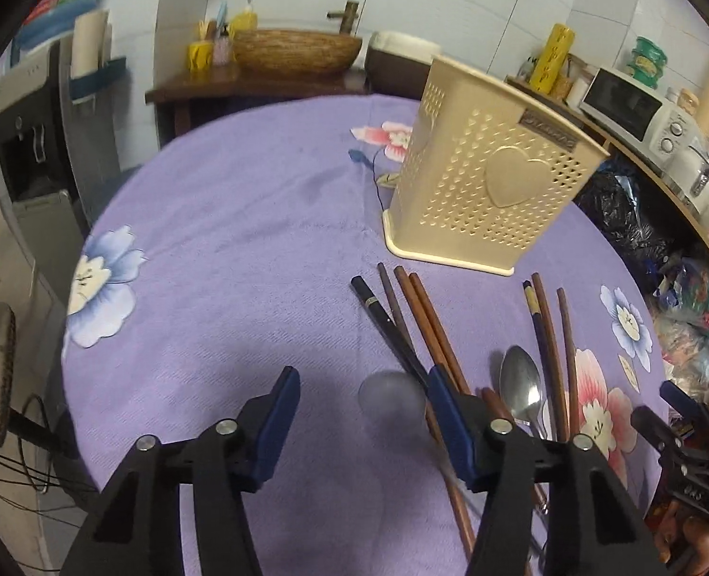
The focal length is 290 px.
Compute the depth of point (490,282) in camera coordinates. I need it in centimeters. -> 24.5
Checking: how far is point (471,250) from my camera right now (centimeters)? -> 23.5
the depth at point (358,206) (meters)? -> 0.266
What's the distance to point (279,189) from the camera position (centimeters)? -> 26.0
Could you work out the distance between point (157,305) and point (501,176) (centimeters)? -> 24.7
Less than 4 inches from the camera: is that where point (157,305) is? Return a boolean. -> False
